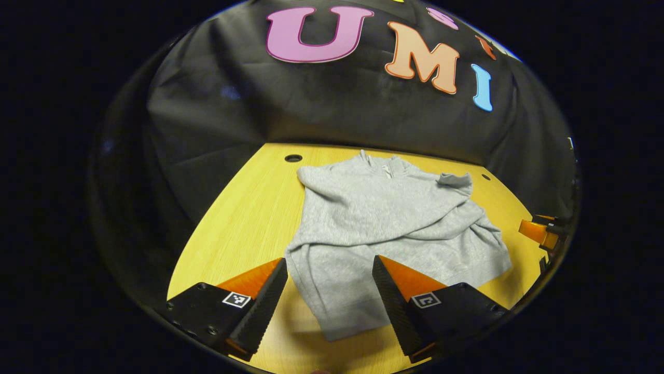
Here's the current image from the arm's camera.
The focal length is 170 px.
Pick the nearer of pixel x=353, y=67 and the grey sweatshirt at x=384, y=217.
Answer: the grey sweatshirt at x=384, y=217
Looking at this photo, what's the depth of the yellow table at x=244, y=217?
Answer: around 26.6 cm
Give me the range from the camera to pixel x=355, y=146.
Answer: around 58.4 cm
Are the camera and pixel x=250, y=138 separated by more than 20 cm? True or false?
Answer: true
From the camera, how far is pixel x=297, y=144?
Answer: around 56.4 cm
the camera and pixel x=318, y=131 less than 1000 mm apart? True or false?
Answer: true
